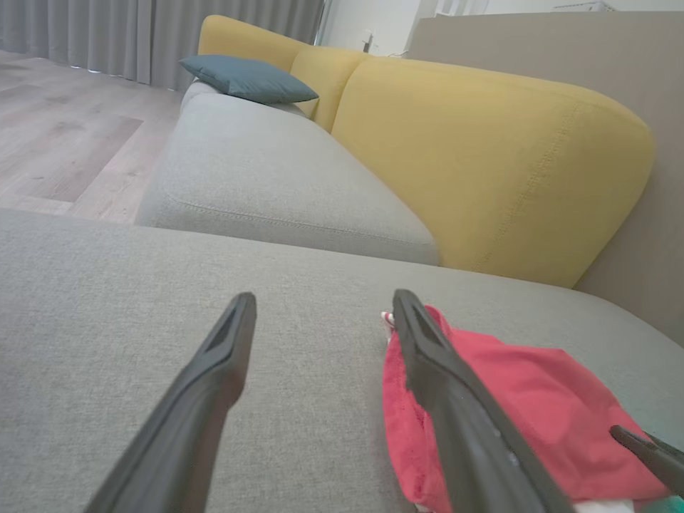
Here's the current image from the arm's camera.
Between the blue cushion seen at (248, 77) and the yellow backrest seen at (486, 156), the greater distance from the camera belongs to the blue cushion.
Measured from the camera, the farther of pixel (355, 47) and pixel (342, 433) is pixel (355, 47).
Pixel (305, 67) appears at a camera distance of 2128 millimetres.
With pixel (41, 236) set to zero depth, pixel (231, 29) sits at 2064 millimetres.
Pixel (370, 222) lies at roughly 656 millimetres from the camera.
